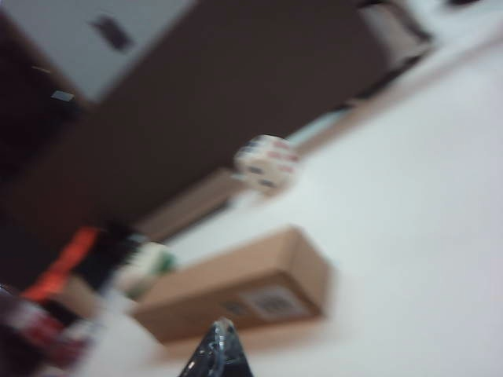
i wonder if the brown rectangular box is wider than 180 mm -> no
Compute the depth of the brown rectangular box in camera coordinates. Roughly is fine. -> around 342 mm
